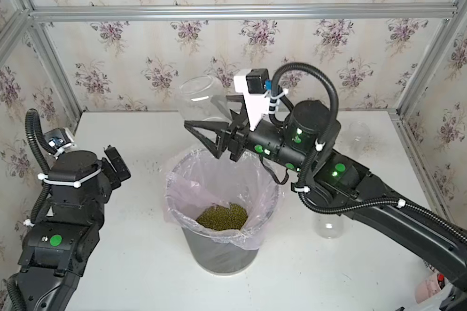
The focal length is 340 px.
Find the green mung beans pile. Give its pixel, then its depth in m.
(230, 216), 0.925 m
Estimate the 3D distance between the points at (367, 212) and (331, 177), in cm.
6.8
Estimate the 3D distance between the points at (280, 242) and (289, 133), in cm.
51.0
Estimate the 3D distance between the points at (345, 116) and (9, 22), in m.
1.071
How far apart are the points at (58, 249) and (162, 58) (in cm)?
78.4
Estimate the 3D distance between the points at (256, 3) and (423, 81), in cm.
62.9
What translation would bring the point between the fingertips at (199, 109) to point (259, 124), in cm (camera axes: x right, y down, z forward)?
10.0, 2.8, -4.4
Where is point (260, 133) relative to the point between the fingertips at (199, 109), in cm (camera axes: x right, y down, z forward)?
10.2, 4.4, -4.9
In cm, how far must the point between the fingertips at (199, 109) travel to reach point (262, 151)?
13.5
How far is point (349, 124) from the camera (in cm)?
103.4
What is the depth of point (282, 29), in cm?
105.6
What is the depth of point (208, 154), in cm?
78.1
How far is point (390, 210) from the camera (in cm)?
47.3
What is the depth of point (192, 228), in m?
0.665
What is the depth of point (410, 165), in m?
1.100
